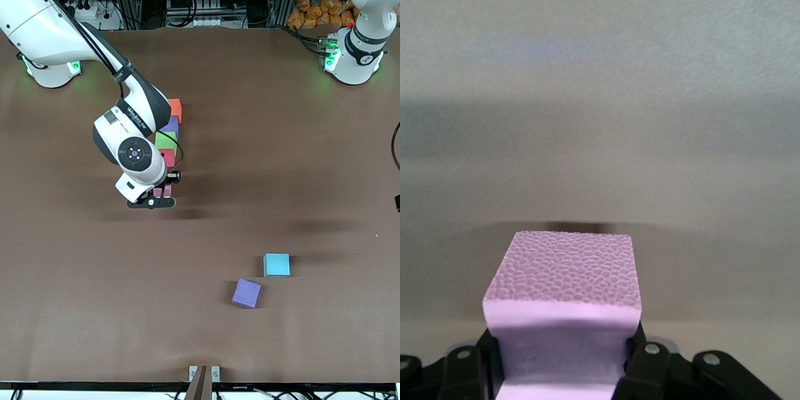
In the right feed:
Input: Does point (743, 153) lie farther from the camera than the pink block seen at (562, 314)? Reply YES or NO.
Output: YES
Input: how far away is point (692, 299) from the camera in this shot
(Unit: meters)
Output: ~0.21 m
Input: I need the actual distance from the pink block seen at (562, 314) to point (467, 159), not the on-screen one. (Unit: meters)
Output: ~0.11 m
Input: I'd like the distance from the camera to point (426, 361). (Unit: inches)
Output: ~9 in
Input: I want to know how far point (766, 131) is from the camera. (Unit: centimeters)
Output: ~18 cm
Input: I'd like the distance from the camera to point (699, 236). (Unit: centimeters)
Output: ~20 cm
